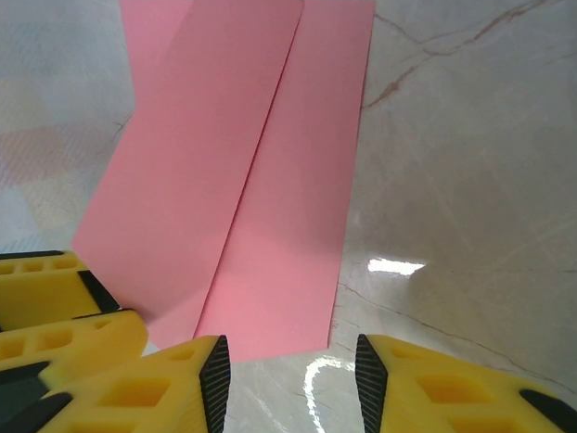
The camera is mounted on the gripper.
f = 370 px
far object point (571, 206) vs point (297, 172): point (297, 172)
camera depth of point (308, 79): 9.1 centimetres
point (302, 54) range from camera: 8.9 centimetres
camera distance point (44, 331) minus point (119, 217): -2.0 centimetres
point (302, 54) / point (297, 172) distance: 3.1 centimetres
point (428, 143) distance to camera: 7.8 centimetres
